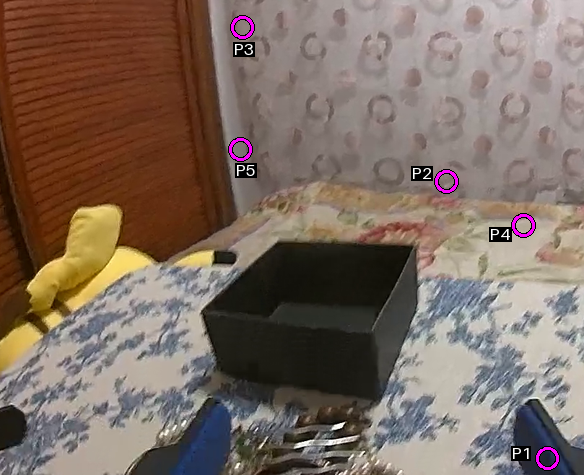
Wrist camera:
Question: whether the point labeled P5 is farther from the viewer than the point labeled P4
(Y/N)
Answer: Y

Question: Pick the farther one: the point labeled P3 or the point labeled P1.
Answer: point labeled P3

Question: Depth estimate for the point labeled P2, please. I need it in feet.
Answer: 6.9

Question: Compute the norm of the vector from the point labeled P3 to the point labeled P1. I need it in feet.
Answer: 8.2

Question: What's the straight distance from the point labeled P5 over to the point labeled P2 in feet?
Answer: 3.7

